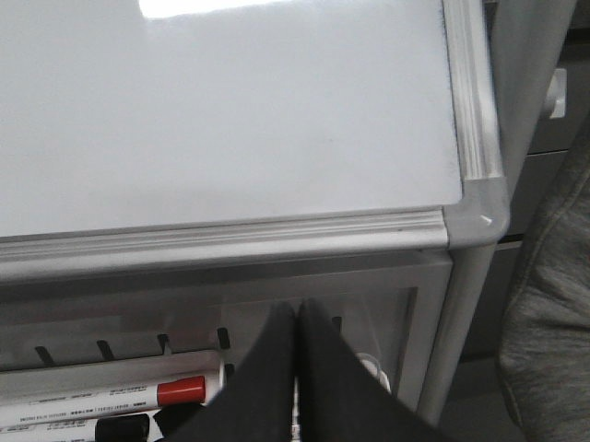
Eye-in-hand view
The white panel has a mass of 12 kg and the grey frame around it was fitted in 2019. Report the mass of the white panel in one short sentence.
The white panel has a mass of 12 kg.
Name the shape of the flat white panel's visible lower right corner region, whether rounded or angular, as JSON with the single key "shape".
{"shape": "angular"}
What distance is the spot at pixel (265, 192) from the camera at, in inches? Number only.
8.2
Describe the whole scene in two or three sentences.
A large white panel edged with a grey metal frame fills the upper part of the view. Below it is a grey slotted metal surface, with white, red and black cylindrical items at the lower left and a dark, blurry shape at the bottom centre. Wrinkled grey fabric is visible along the right side.
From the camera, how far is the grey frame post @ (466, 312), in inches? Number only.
11.4
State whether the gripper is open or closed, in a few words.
It looks closed.
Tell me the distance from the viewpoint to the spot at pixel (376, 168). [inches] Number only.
8.3
